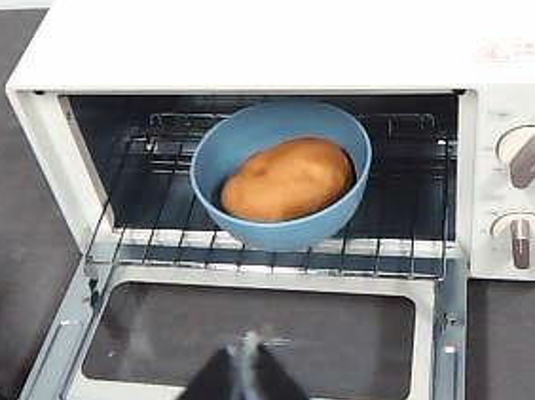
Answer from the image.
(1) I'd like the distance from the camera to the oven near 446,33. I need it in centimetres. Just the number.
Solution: 51.6
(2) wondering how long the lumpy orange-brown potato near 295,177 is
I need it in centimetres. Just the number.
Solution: 8.9
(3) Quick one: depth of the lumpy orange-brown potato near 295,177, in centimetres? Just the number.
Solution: 55.1
